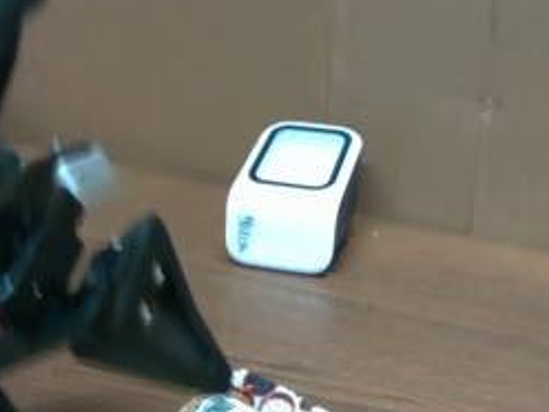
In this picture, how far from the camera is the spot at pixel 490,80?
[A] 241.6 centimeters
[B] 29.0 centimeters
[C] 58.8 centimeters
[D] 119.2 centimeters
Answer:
[C] 58.8 centimeters
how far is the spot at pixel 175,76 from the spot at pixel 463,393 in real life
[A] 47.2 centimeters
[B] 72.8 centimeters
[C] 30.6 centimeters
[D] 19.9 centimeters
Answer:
[A] 47.2 centimeters
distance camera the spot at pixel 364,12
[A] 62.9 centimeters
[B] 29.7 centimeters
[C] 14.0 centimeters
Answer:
[A] 62.9 centimeters
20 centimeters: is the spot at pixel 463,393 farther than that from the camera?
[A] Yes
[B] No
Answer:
[A] Yes
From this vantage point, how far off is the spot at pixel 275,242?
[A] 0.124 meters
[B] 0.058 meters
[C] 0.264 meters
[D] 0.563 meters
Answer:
[D] 0.563 meters
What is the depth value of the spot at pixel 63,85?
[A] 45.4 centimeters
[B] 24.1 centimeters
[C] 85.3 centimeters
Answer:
[C] 85.3 centimeters
